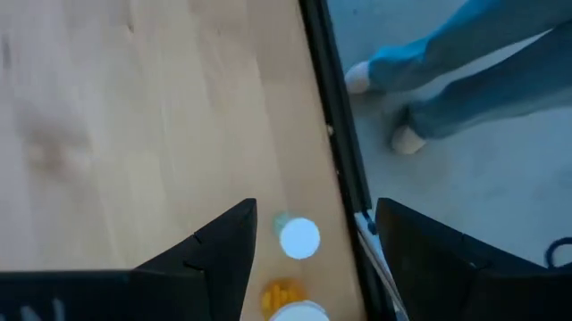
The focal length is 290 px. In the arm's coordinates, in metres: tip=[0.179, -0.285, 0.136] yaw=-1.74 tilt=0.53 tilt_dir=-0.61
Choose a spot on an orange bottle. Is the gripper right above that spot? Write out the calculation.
Orange bottle: at (285, 294)
Where the gripper would land: (260, 206)
Error right in the image ≈ 0.019 m
Error up in the image ≈ -0.070 m
Image right, in the arm's axes = (cos(yaw), sin(yaw)) = (cos(-1.74), sin(-1.74)) = (-0.168, -0.986)
Image up, in the arm's axes = (-sin(yaw), cos(yaw)) = (0.986, -0.168)
Move = error right * image right + error up * image up = 0.019 * (-0.168, -0.986) + (-0.070) * (0.986, -0.168) = (-0.072, -0.007) m
New position = tip + move = (0.179, -0.285) + (-0.072, -0.007) = (0.107, -0.292) m
Length of the move = sqrt((-0.072)^2 + (-0.007)^2) = 0.072 m
Lined up (within 0.02 m)? 0.072 >= 0.02, so no
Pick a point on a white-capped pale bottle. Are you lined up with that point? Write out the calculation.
White-capped pale bottle: at (299, 238)
Where the gripper would land: (260, 206)
Error right in the image ≈ 0.016 m
Error up in the image ≈ -0.019 m
Image right, in the arm's axes = (cos(yaw), sin(yaw)) = (cos(-1.74), sin(-1.74)) = (-0.168, -0.986)
Image up, in the arm's axes = (-sin(yaw), cos(yaw)) = (0.986, -0.168)
Move = error right * image right + error up * image up = 0.016 * (-0.168, -0.986) + (-0.019) * (0.986, -0.168) = (-0.021, -0.013) m
New position = tip + move = (0.179, -0.285) + (-0.021, -0.013) = (0.158, -0.298) m
Length of the move = sqrt((-0.021)^2 + (-0.013)^2) = 0.025 m
Lined up (within 0.02 m)? 0.025 >= 0.02, so no
